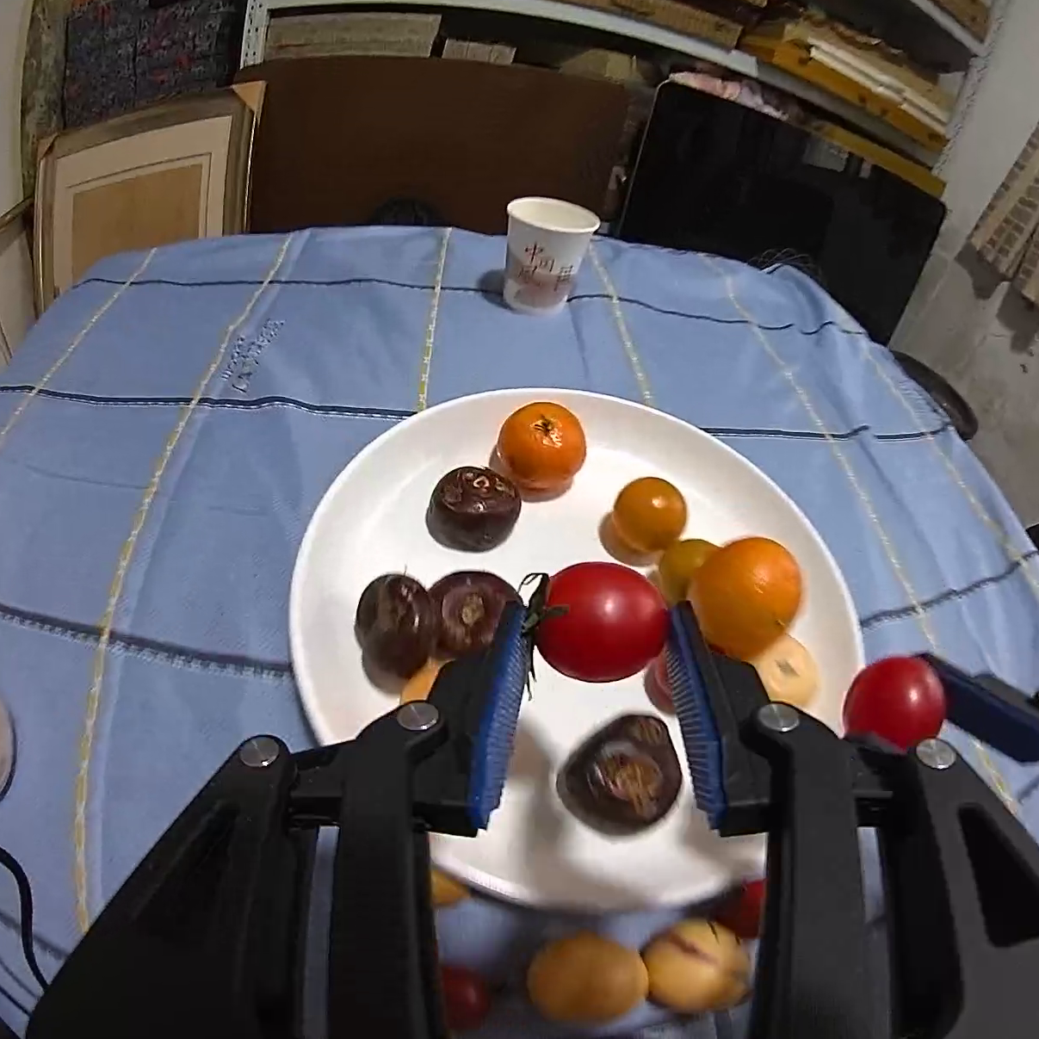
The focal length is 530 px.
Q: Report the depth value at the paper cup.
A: roughly 37.8 cm
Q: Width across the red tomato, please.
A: roughly 3.0 cm
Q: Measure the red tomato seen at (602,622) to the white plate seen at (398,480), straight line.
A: roughly 16.0 cm
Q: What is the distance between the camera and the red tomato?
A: roughly 11.1 cm
